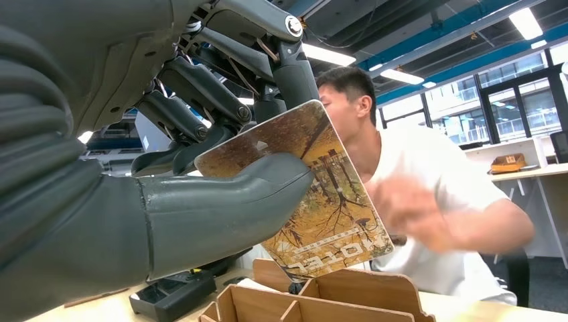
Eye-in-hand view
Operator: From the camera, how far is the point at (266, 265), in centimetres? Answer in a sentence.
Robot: It's roughly 28 cm from the lens.
